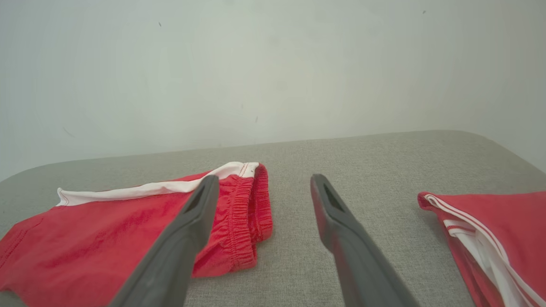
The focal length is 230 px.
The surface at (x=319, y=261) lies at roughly 21 centimetres from the camera.
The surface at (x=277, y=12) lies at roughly 46 centimetres from the camera.
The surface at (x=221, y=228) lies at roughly 19 centimetres from the camera.
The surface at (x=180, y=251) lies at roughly 7 centimetres from the camera.
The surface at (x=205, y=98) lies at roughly 56 centimetres from the camera.
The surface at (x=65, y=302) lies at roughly 18 centimetres from the camera.
